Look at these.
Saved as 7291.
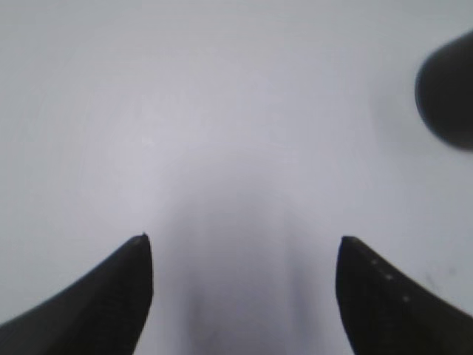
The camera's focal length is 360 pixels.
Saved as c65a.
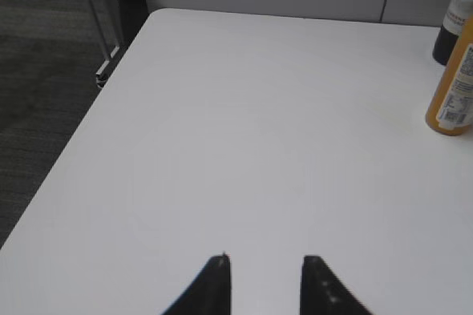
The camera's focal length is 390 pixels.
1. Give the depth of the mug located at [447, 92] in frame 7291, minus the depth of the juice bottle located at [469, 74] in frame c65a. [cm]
-16.7cm
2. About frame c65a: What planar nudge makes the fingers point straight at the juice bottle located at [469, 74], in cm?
right 21.8cm, up 3.2cm
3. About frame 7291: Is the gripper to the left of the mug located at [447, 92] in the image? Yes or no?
yes
